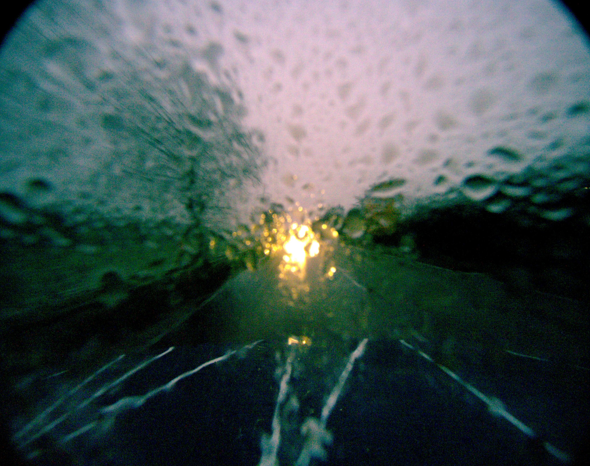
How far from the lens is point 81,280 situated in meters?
16.6

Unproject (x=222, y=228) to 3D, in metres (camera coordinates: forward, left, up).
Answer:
(16.55, 5.74, 0.38)

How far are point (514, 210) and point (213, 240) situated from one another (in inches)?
624

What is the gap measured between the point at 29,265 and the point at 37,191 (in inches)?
1470

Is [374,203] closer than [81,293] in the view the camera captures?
No

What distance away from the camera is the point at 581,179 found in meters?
9.01

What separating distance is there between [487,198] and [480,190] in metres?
1.16

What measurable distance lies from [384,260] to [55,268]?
35.7 m

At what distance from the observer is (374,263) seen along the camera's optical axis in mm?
10653

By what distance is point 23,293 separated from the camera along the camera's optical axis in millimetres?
13128

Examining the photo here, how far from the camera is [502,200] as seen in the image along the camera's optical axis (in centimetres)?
1096

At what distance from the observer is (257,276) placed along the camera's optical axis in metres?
8.05

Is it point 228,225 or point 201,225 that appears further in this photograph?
point 228,225

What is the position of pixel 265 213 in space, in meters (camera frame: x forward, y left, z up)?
(46.42, 6.65, 4.29)

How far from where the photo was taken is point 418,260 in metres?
10.5

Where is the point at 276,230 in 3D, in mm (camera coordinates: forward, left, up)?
(58758, 5209, 542)

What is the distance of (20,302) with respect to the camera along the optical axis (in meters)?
11.2

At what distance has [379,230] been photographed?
21964 mm

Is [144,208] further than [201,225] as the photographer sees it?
No

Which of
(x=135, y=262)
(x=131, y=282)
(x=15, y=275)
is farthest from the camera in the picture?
(x=135, y=262)

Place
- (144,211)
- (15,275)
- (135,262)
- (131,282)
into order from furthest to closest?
(135,262) → (15,275) → (131,282) → (144,211)

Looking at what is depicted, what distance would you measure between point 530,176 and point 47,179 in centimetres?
1778

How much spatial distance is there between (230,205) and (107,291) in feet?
28.8
